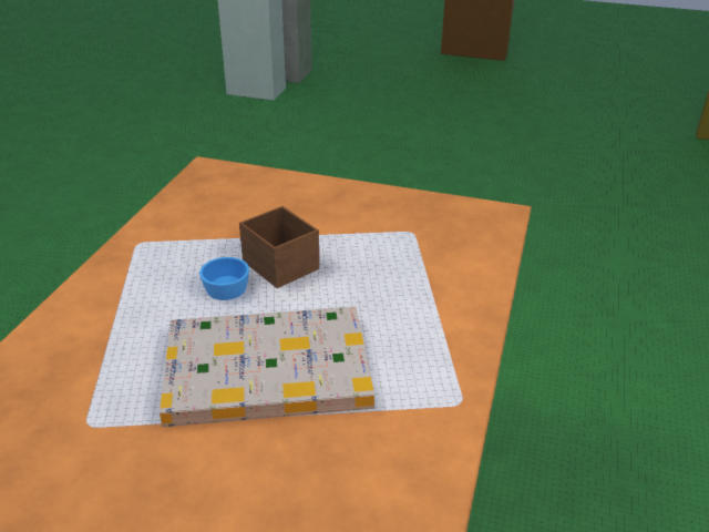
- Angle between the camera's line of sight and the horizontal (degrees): 35 deg
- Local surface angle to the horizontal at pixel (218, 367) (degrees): 0 deg
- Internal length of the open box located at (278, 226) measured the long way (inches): 3 inches
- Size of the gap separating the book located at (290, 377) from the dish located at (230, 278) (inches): 2 inches
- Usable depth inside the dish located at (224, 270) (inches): 1 inch
